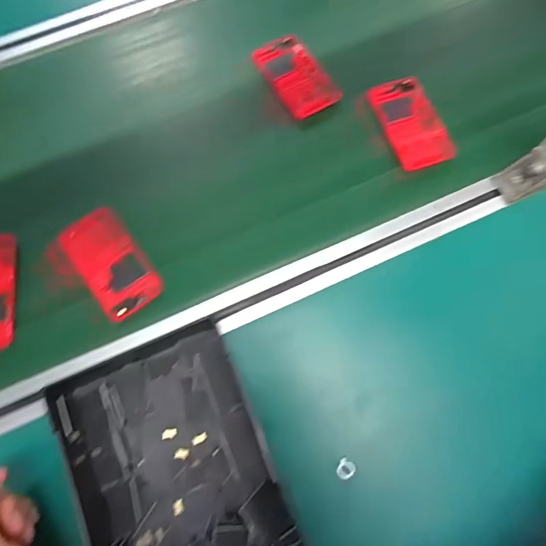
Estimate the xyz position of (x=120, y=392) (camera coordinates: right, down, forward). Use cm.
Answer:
(-14.4, 11.3, 38.1)

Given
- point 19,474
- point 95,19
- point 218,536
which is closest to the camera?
point 218,536

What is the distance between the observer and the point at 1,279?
1.407 feet

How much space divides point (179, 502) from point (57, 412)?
13.1cm

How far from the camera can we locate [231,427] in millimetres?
360

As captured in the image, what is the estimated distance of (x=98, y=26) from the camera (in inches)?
25.36

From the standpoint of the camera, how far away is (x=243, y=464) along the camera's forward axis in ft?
1.168

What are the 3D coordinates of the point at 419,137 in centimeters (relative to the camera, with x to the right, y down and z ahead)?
(17.0, -15.8, 47.0)

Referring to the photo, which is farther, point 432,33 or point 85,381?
point 432,33

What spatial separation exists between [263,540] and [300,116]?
17.30 inches

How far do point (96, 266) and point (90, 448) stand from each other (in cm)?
18.4

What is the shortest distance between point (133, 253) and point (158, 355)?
0.116 metres

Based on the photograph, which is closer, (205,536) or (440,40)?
(205,536)

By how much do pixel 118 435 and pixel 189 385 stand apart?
77 mm

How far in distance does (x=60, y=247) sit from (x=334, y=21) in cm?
58.3

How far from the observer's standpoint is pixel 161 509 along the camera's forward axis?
13.75 inches

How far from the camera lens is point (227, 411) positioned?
1.189 feet

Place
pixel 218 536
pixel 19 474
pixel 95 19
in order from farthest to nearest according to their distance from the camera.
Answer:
pixel 95 19 → pixel 19 474 → pixel 218 536

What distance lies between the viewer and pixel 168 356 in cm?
38.8

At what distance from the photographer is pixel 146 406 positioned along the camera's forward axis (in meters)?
0.383

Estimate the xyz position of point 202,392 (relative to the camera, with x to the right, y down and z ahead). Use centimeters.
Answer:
(-6.4, 10.9, 36.8)

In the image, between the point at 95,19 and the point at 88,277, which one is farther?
the point at 95,19

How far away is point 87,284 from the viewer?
1.423ft
